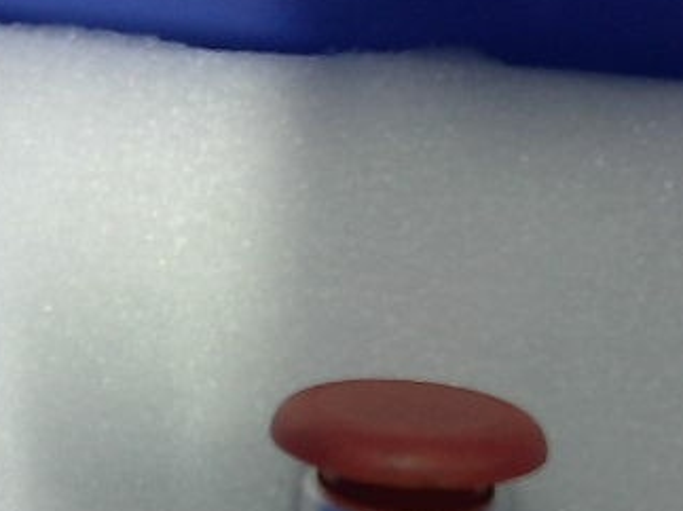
| the spot at pixel (309, 476) z-depth | 13.7 cm |
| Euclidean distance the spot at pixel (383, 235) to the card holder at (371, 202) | Not found |
| 3D distance between the spot at pixel (487, 79) and the spot at pixel (263, 125) | 3.6 cm |
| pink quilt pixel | No pink quilt in view |
| depth offset the spot at pixel (13, 125) relative to the red button at (407, 433) | 2.3 cm |
